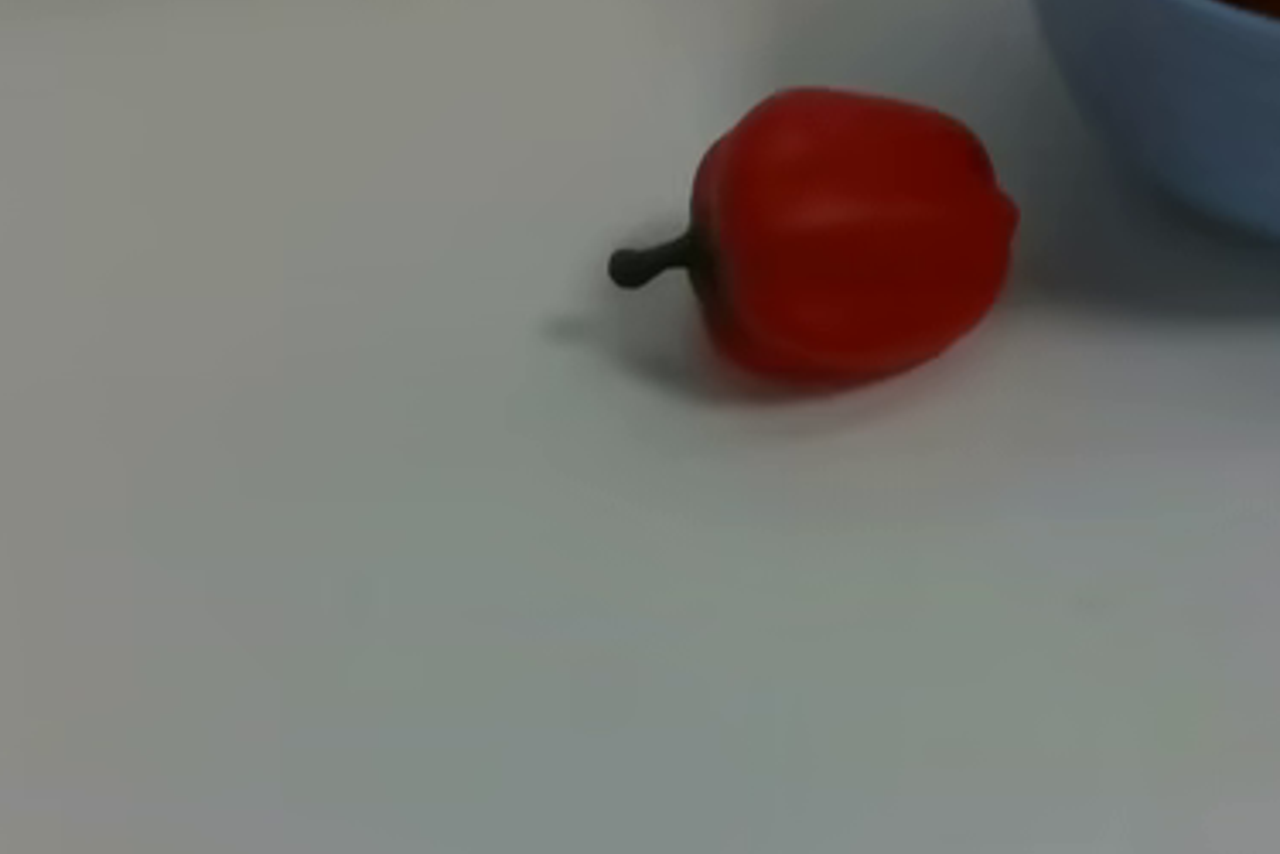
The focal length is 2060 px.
> How much is the width of the red pepper @ (851,220)?
approx. 7.8 cm
